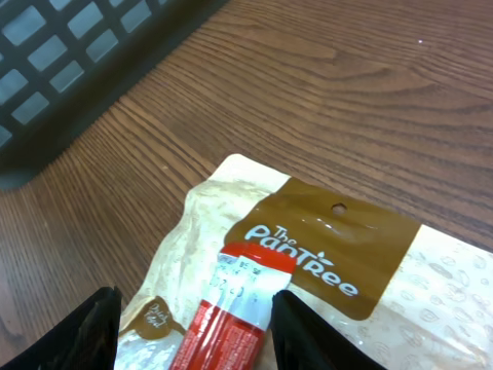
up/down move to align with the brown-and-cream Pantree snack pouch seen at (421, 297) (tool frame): Down 2.4 cm.
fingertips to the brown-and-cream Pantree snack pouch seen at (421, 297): 9.6 cm.
